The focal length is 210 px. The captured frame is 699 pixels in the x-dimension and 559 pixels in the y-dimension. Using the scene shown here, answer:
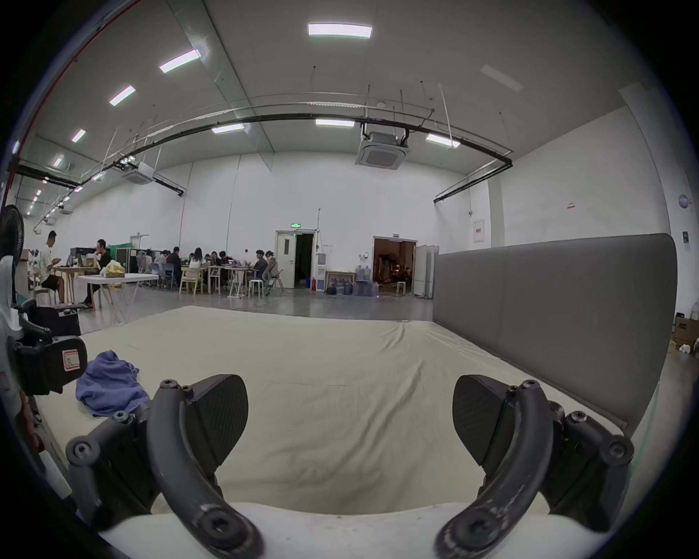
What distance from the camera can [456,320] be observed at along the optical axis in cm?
114.5

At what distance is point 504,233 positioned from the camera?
634.0 cm

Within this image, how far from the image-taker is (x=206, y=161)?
6518 mm

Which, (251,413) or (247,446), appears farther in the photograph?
(251,413)

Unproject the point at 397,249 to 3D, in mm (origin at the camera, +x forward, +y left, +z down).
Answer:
(7839, -1844, -1186)

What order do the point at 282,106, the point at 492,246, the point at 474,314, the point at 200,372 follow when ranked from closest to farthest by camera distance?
the point at 200,372, the point at 474,314, the point at 282,106, the point at 492,246

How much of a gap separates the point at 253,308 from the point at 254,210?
180.94 inches

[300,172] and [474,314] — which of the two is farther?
[300,172]

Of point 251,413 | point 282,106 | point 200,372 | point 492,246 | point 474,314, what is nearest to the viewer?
point 251,413

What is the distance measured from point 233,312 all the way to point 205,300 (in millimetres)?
3706

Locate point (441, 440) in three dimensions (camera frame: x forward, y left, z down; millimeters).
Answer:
(338, -202, 354)

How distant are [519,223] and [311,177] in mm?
7754

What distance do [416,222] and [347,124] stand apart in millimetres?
4283

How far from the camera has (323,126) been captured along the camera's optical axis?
535.9cm

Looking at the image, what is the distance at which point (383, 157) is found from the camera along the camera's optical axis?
393.0 centimetres

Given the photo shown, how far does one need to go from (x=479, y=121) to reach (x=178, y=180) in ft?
37.487

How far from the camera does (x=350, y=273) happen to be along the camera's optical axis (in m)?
6.888

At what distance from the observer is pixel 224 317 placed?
1.206 metres

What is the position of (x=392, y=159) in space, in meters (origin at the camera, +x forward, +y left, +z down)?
(3.993, -0.947, -2.642)

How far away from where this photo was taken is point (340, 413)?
453 mm

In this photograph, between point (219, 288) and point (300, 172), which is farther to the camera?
point (300, 172)

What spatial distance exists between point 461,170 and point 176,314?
31.399 ft

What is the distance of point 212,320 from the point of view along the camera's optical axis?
3.581ft
